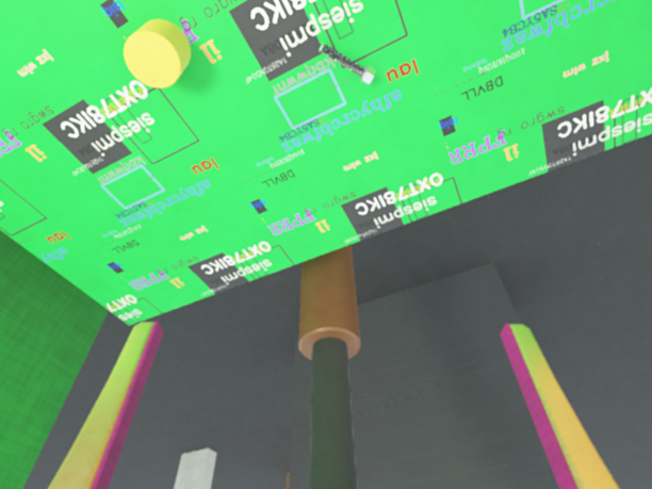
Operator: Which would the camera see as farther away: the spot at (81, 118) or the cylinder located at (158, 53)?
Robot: Of the two, the spot at (81, 118) and the cylinder located at (158, 53), the farther is the spot at (81, 118).
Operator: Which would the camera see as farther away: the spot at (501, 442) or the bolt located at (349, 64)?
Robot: Of the two, the spot at (501, 442) and the bolt located at (349, 64), the farther is the spot at (501, 442).
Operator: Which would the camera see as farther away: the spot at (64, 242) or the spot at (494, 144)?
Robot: Of the two, the spot at (64, 242) and the spot at (494, 144), the farther is the spot at (64, 242).
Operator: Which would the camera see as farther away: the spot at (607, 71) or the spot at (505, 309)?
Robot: Of the two, the spot at (607, 71) and the spot at (505, 309), the farther is the spot at (505, 309).
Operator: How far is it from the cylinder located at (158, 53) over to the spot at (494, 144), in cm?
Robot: Going straight from the cylinder located at (158, 53) to the spot at (494, 144) covers 30.7cm.
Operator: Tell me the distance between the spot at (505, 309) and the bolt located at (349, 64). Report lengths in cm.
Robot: The distance separating the spot at (505, 309) and the bolt located at (349, 64) is roughly 123.9cm.
